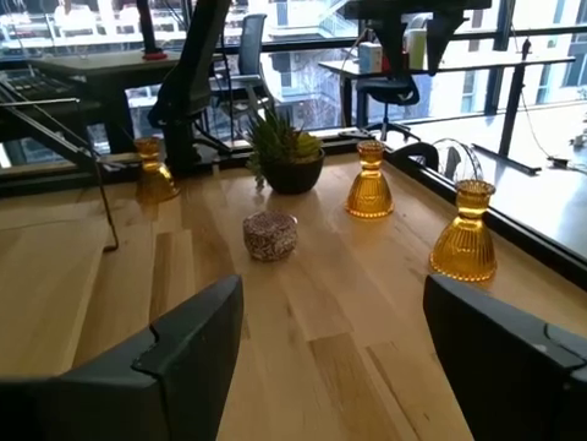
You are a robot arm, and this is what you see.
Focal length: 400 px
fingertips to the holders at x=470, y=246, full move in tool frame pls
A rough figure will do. right 16 cm / down 11 cm / forward 27 cm
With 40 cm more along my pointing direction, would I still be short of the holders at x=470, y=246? no
